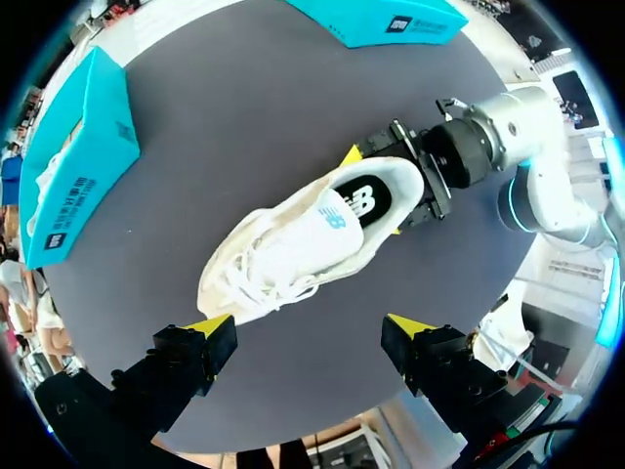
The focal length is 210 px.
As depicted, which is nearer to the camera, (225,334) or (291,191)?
(225,334)

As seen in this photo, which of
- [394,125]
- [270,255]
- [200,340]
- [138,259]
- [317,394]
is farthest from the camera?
[317,394]

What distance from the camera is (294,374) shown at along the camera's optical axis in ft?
0.946

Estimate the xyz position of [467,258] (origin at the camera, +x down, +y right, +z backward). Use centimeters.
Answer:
(3.7, 30.1, -31.3)

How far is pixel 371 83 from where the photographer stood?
26.8cm

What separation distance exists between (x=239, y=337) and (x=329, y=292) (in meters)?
0.152

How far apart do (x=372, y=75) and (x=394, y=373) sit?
21.69 inches

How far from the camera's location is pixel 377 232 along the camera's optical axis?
0.674ft

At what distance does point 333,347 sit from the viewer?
29.2 centimetres

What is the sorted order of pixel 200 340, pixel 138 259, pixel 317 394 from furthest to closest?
1. pixel 317 394
2. pixel 138 259
3. pixel 200 340

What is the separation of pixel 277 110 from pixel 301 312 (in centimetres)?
29.2

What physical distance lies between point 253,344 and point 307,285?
0.175 metres

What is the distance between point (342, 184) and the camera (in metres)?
0.234

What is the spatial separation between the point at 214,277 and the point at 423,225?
0.302 meters

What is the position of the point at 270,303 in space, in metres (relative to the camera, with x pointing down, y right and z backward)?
(0.061, -0.038, -0.188)

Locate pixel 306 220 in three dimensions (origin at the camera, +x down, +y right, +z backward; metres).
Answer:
(-0.017, -0.004, -0.184)

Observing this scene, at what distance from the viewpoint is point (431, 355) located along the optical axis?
0.198 ft

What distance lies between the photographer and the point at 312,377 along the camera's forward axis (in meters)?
0.293

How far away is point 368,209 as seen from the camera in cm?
24.0

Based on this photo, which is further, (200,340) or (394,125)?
(394,125)

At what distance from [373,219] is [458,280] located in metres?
0.241

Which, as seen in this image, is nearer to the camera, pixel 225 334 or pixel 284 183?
pixel 225 334

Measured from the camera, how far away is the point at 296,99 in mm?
257
